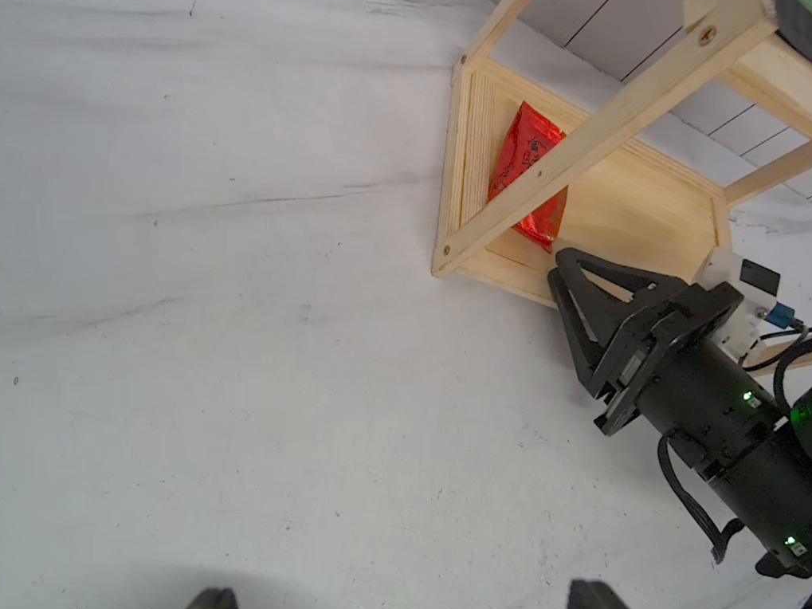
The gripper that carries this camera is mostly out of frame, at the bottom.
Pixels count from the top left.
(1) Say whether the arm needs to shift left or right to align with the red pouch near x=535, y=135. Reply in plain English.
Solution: right
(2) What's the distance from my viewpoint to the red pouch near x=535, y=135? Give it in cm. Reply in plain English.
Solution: Its depth is about 39.7 centimetres.
